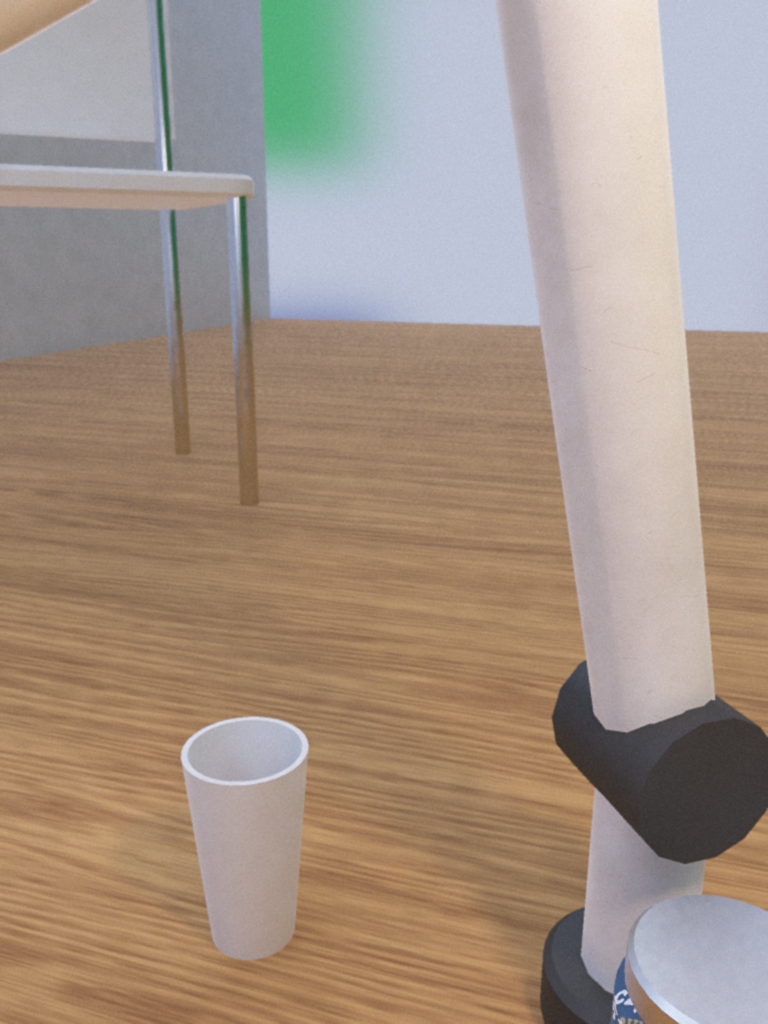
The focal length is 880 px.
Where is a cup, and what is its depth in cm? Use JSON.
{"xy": [248, 829], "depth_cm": 43.7}
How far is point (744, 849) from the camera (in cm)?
55.6
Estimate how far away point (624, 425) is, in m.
0.314
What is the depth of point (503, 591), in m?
0.978
